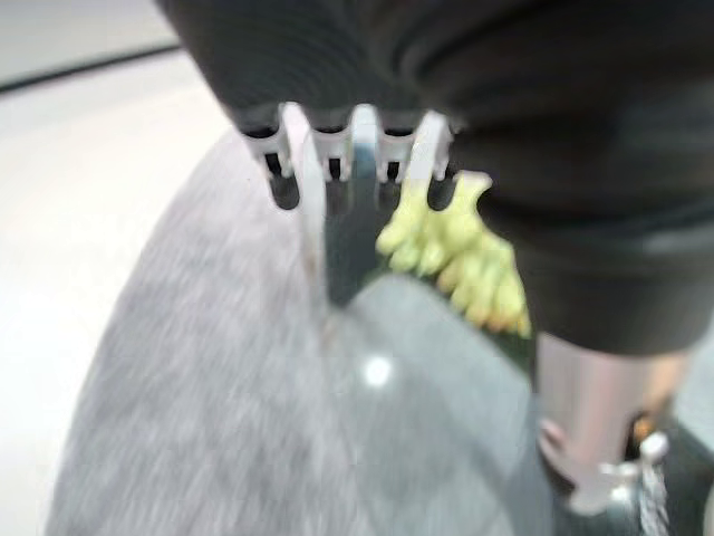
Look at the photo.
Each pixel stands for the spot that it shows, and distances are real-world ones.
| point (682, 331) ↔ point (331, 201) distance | 11.2 cm |
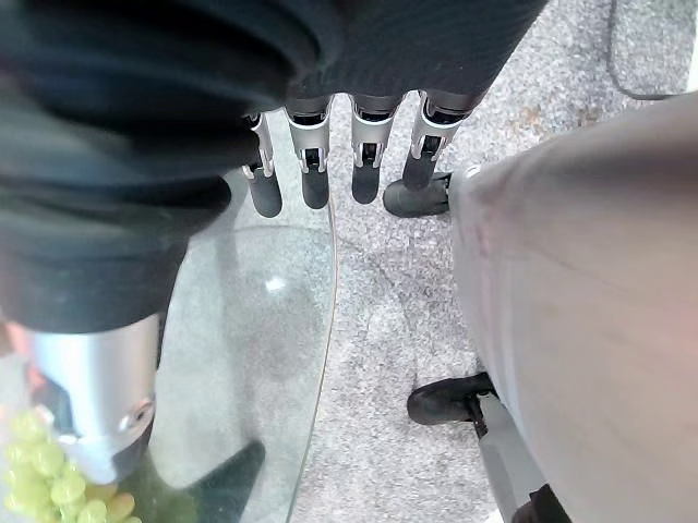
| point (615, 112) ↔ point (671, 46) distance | 12.2 cm |
